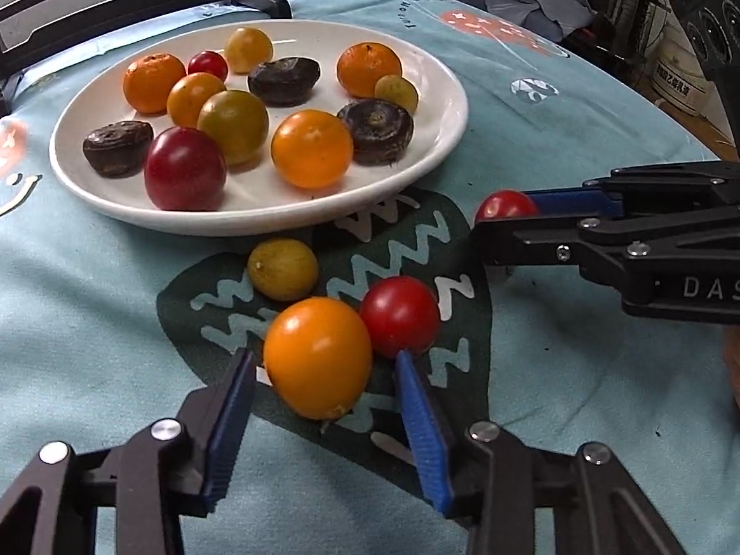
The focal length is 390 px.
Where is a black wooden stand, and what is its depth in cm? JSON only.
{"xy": [121, 0], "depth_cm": 34.0}
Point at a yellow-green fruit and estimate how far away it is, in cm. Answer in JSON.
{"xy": [283, 268], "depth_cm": 14.6}
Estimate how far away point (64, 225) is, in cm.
18.0
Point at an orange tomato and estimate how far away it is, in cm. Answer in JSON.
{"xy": [318, 356], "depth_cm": 11.2}
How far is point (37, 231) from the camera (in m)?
0.17
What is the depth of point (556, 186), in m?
0.21
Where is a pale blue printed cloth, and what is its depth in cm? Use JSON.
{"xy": [7, 299], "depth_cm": 14.6}
